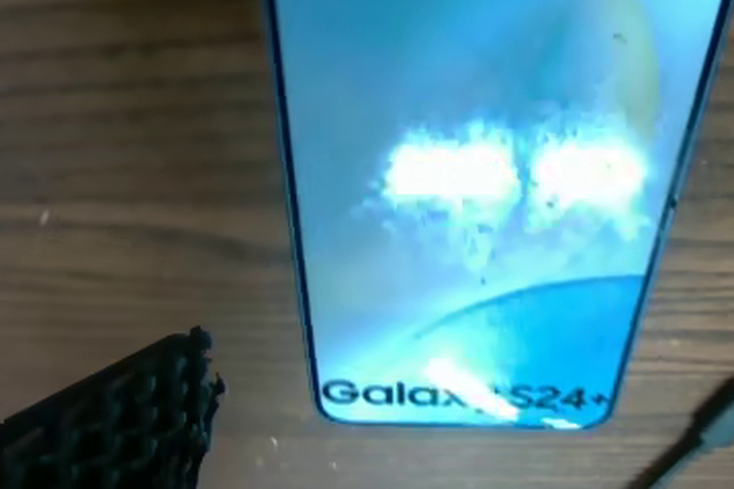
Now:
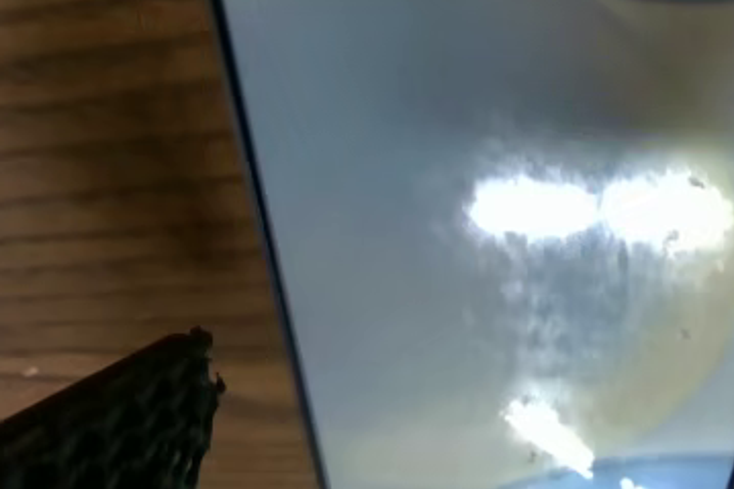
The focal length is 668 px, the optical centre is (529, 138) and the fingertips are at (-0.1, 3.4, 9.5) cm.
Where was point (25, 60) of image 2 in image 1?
out of view
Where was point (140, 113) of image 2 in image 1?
out of view
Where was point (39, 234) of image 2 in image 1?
[66, 85]
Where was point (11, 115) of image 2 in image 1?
out of view
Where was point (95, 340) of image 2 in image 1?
[111, 188]
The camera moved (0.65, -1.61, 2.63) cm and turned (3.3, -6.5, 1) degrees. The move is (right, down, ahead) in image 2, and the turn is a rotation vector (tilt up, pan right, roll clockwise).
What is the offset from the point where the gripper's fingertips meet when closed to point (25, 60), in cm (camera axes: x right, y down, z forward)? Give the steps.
In image 1: out of view, so can't triangulate
Estimated depth ≈ 8.7 cm
Right of the camera = (x − centre x) × depth ÷ focal length = (25 − 529) × 8.7 ÷ 668 = -6.6 cm
Down from the camera = (y − centre y) × depth ÷ focal length = (60 − 138) × 8.7 ÷ 668 = -1.0 cm
From the fingertips = (right, down, depth) − fingertips = (-6.6, -1.0, 8.7) − (-0.1, 3.4, 9.5) = (-6.5, -4.4, -0.8) cm
Would the fingertips close on that exact spot? no
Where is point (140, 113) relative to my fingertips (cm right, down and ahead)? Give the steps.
In image 1: out of view, so can't triangulate
Estimated depth ≈ 9.1 cm
Right of the camera = (x − centre x) × depth ÷ focal length = (140 − 529) × 9.1 ÷ 668 = -5.3 cm
Down from the camera = (y − centre y) × depth ÷ focal length = (113 − 138) × 9.1 ÷ 668 = -0.3 cm
From the fingertips = (right, down, depth) − fingertips = (-5.3, -0.3, 9.1) − (-0.1, 3.4, 9.5) = (-5.2, -3.7, -0.4) cm
Would the fingertips close on that exact spot? no
